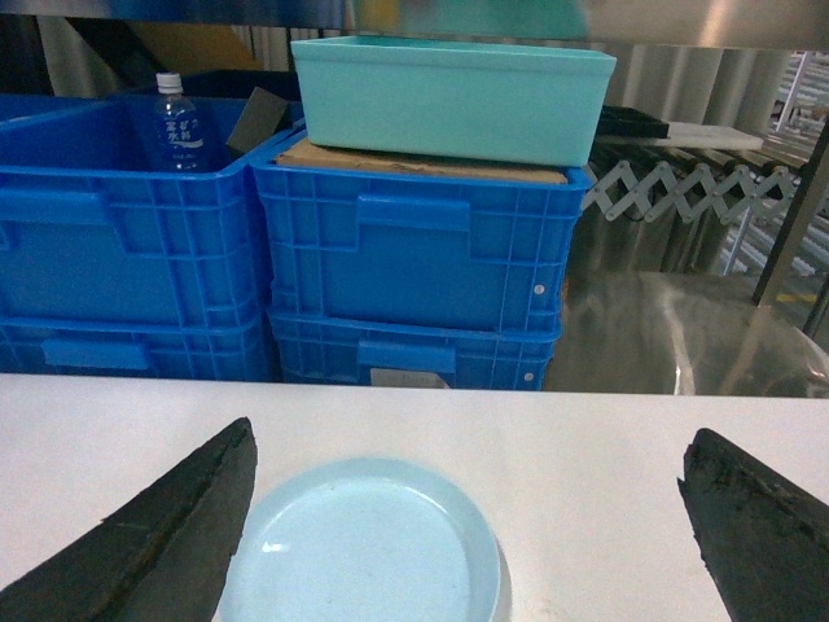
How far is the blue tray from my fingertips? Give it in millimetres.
306

